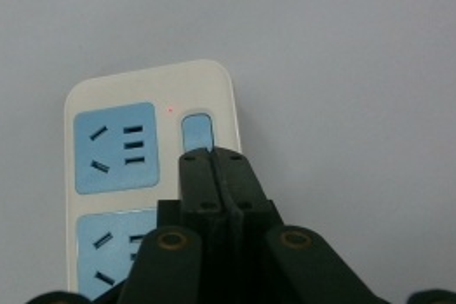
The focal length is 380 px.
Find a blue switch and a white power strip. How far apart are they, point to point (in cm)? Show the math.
Blue switch: pixel (194, 129), depth ≈ 14.4 cm
White power strip: pixel (115, 197), depth ≈ 14.4 cm
Offset across the image ≈ 3.9 cm
Depth offset = 14.4 - 14.4 = 0.0 cm
Distance = sqrt(offset across the image^2 + depth offset^2) = sqrt(3.9^2 + 0.0^2) = 3.9 cm
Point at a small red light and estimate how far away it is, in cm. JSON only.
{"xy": [171, 108], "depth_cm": 14.8}
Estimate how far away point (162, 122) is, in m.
0.15
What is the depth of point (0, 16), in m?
0.21
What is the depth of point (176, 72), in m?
0.15
